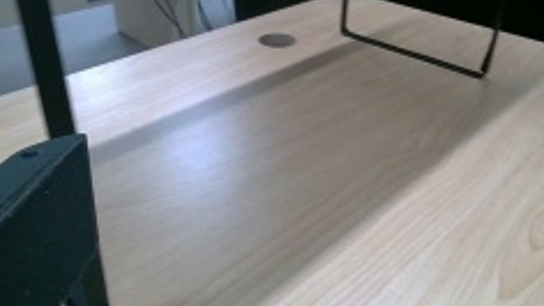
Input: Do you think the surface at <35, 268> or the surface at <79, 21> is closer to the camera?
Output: Pretty sure it's the surface at <35, 268>.
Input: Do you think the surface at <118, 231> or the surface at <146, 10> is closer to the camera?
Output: Pretty sure it's the surface at <118, 231>.
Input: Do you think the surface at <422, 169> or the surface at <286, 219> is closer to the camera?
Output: Pretty sure it's the surface at <286, 219>.
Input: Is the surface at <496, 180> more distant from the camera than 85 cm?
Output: no
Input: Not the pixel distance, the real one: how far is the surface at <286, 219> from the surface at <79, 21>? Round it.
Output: Somewhere around 267 cm.
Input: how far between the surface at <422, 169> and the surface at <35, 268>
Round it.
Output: Estimated: 47 cm.
